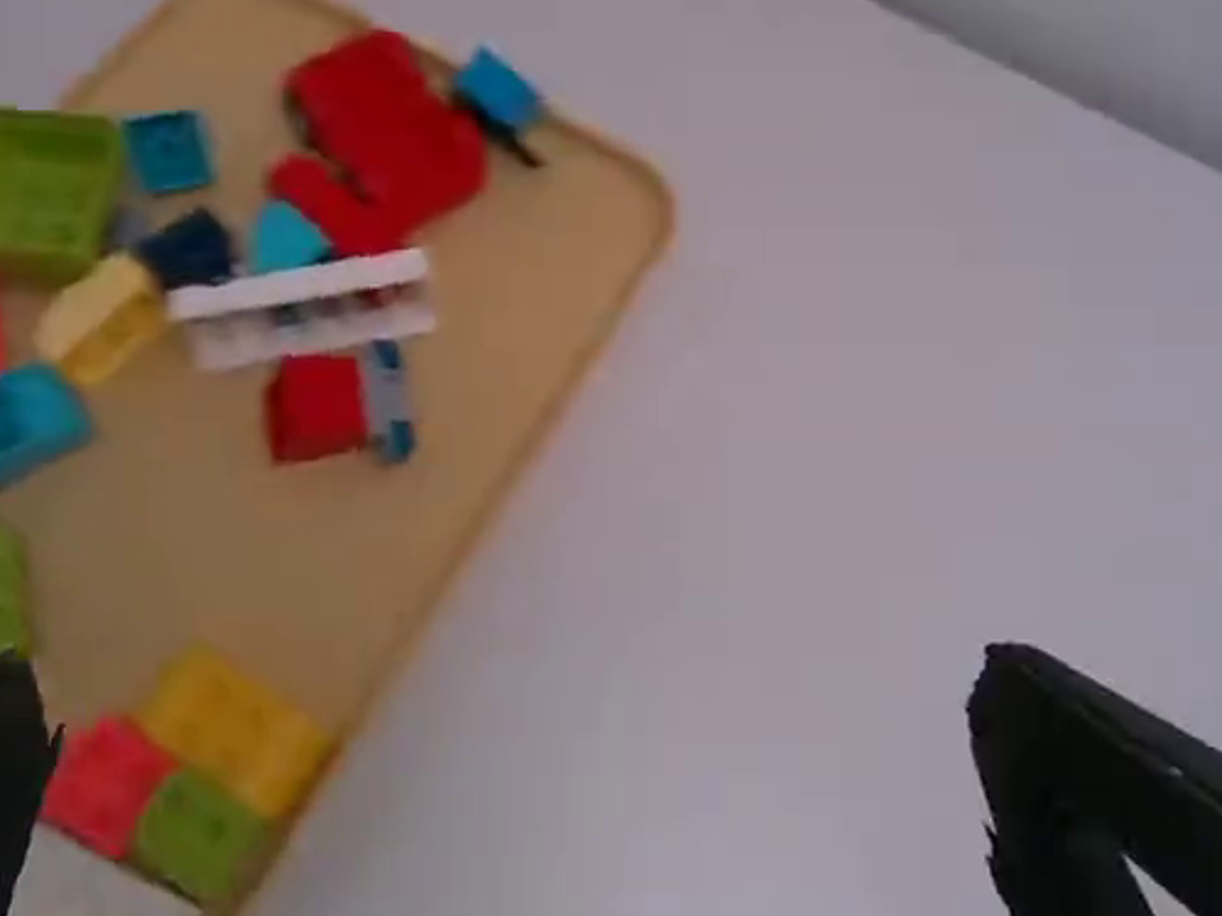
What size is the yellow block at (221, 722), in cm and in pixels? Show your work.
Real size ≈ 6.0 cm
Edges: (161, 681), (309, 781)
Size in the image = √((309 - 161)² + (781 - 681)²) = 179 px
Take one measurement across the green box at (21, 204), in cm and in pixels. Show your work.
Real size ≈ 6.6 cm
Edges: (4, 273), (44, 114)
Size in the image = √((44 - 4)² + (273 - 114)²) = 164 px
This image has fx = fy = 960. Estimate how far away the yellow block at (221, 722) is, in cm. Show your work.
Distance from the camera = focal length × real size / size in the image = 960 × 6.0 / 179 = 32.2 cm
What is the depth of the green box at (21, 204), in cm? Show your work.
Distance from the camera = focal length × real size / size in the image = 960 × 6.6 / 164 = 38.6 cm
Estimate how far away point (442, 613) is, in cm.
35.4
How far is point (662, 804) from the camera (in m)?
0.331
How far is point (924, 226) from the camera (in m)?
0.436
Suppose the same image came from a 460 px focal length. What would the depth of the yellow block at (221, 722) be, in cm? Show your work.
Distance from the camera = focal length × real size / size in the image = 460 × 6.0 / 179 = 15.4 cm
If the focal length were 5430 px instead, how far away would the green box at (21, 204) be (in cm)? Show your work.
Distance from the camera = focal length × real size / size in the image = 5430 × 6.6 / 164 = 218.5 cm
